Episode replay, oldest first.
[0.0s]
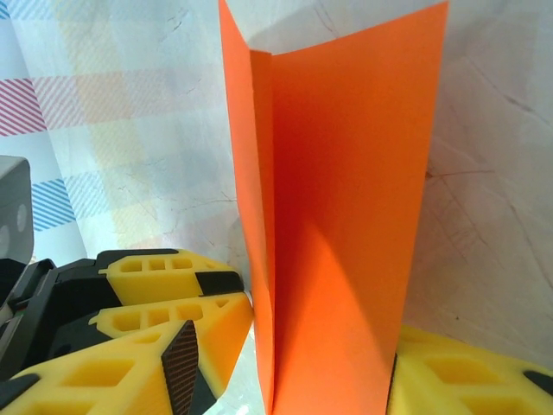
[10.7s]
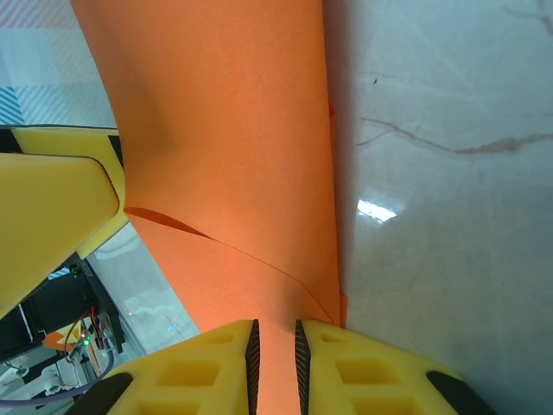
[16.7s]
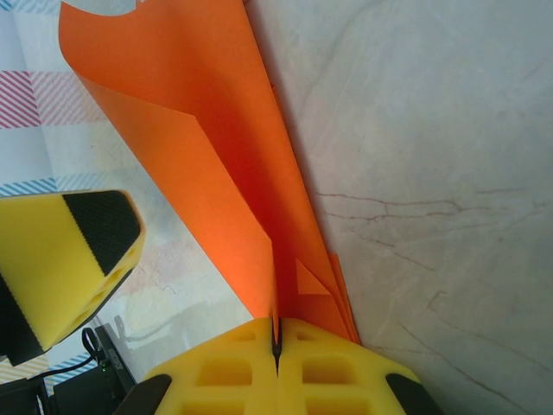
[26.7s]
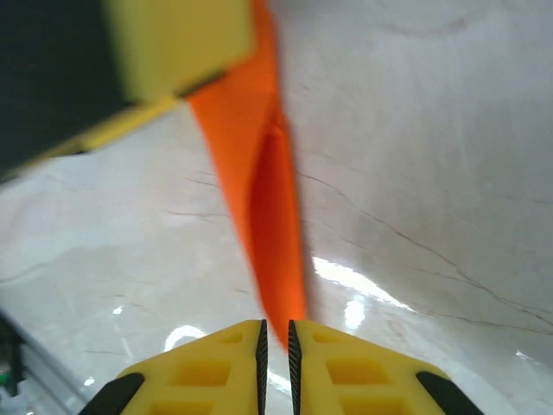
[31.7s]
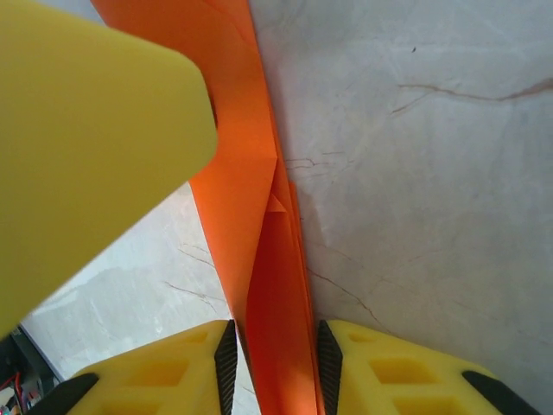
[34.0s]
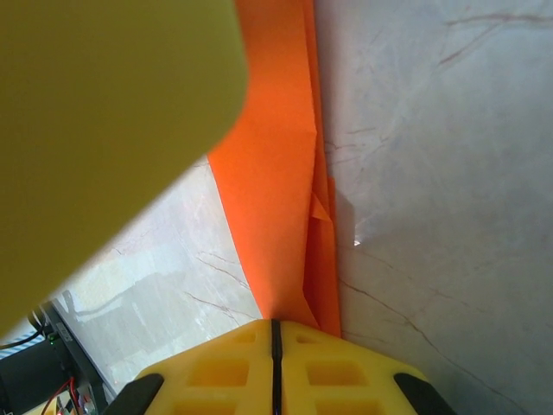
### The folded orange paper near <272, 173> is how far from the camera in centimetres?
~7.6 cm

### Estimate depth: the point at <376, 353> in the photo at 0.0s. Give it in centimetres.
~7.9 cm

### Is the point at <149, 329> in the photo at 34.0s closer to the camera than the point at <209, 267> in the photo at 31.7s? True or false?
False

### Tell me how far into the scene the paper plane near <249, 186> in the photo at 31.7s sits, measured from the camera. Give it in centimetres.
~9.6 cm

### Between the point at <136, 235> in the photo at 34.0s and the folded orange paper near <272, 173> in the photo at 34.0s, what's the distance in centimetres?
~10.4 cm

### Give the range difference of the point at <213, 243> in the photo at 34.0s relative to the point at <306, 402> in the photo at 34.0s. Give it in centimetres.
~5.4 cm

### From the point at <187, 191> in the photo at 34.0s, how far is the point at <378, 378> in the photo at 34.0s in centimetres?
~7.9 cm

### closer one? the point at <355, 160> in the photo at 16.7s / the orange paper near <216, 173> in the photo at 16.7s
The point at <355, 160> in the photo at 16.7s

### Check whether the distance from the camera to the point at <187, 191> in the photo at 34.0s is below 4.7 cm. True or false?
False

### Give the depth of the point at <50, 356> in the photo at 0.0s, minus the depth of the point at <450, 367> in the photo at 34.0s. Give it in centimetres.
5.6 cm

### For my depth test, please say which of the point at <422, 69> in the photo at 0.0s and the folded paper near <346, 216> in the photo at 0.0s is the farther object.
The folded paper near <346, 216> in the photo at 0.0s

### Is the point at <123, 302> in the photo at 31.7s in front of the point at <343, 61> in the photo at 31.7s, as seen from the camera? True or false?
False

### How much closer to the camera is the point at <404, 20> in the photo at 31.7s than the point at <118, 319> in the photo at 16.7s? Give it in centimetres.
27.5 cm

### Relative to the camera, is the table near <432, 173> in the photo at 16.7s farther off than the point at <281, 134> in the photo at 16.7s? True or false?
False

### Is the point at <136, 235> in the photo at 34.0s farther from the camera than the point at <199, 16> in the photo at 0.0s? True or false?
True

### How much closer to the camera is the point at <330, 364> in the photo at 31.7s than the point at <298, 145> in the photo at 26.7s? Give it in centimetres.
4.4 cm

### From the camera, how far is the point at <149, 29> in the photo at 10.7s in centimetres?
~9.4 cm

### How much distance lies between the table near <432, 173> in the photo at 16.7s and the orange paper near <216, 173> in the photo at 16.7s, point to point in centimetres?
~5.3 cm

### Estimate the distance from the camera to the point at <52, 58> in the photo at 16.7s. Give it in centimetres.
~31.8 cm

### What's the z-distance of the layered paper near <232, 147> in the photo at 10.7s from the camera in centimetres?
~8.5 cm

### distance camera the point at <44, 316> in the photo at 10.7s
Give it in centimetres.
~39.3 cm

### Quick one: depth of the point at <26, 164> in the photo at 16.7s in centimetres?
~55.5 cm

